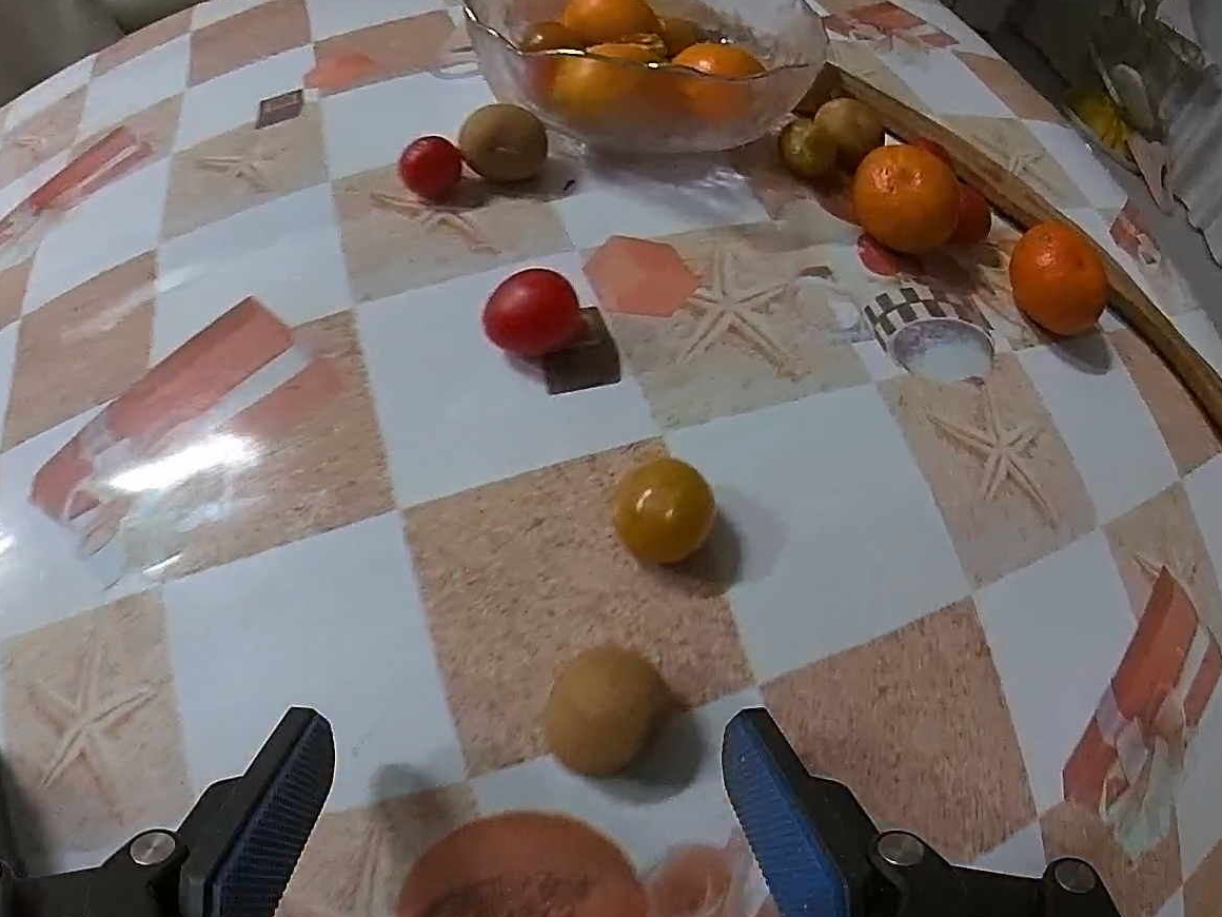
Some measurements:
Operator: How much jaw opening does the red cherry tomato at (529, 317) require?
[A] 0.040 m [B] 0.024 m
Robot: [B]
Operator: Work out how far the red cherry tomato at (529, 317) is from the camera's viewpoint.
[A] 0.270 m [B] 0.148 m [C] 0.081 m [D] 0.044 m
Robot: [B]
